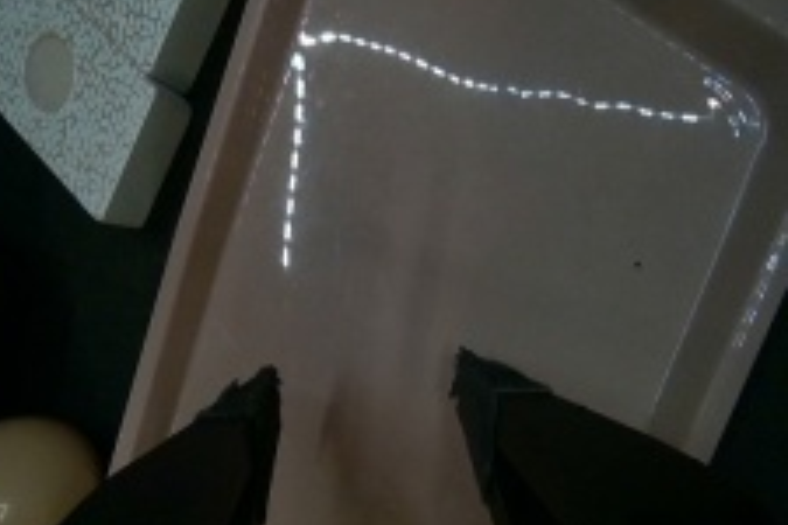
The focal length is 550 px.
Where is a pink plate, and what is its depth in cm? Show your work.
Pixel: (485, 260)
Edges: (178, 238), (730, 408)
Size in pixels = sqrt((730 - 178)**2 + (408 - 238)**2) = 578 px
Real size ~ 14.9 cm
Distance = focal length * real size / size in pixels = 550 * 14.9 / 578 = 14.2 cm
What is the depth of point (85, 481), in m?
0.17
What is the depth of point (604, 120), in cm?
13.8
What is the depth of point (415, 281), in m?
0.15
